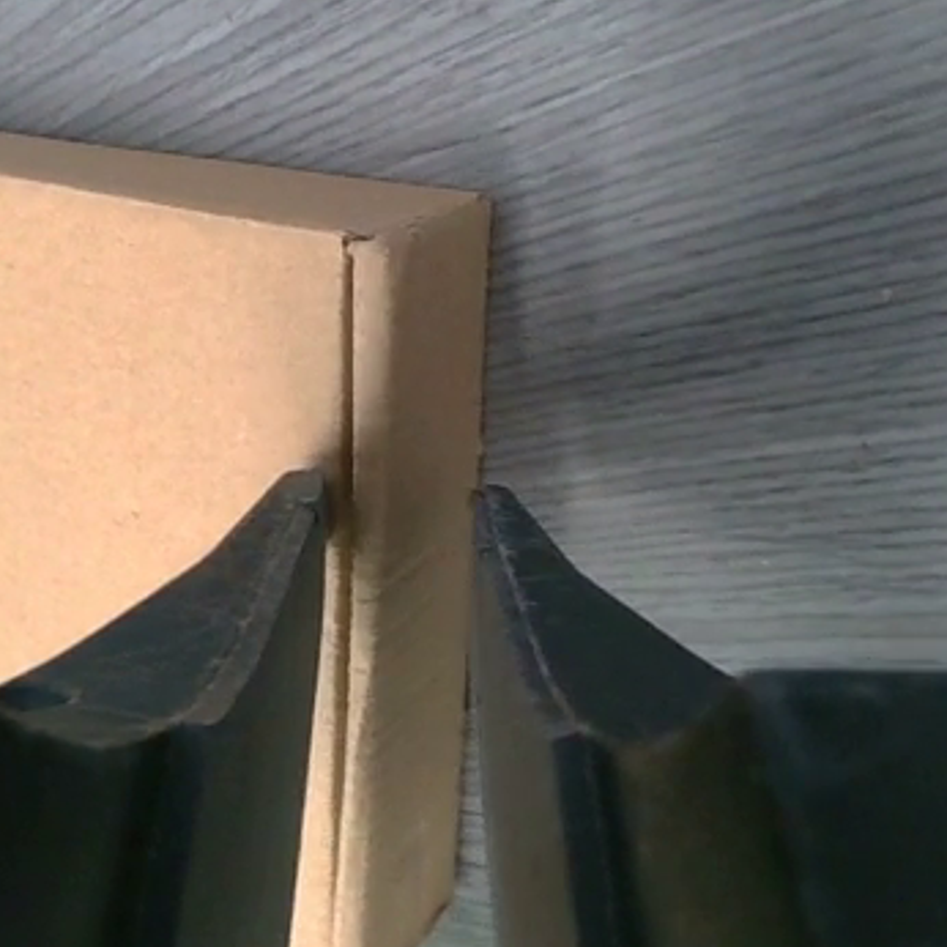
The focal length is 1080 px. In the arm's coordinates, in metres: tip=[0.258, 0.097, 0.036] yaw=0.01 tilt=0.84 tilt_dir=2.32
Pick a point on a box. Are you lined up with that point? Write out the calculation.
Box: pixel (6, 370)
Going straight down, the gripper lands at: (394, 497)
Gap right in the image ≈ -0.076 m
Gap up in the image ≈ 0.007 m
Image right, in the arm's axes = (cos(yaw), sin(yaw)) = (cos(0.01), sin(0.01)) = (1.000, 0.010)
Image up, in the arm's axes = (-sin(yaw), cos(yaw)) = (-0.010, 1.000)
Move = gap right * image right + gap up * image up = -0.076 * (1.000, 0.010) + 0.007 * (-0.010, 1.000) = (-0.076, 0.006) m
Target = tip + move = (0.258, 0.097) + (-0.076, 0.006) = (0.182, 0.103) m
Length of the move = sqrt((-0.076)^2 + 0.006^2) = 0.076 m
Lined up (within 0.02 m)? 0.076 >= 0.02, so no
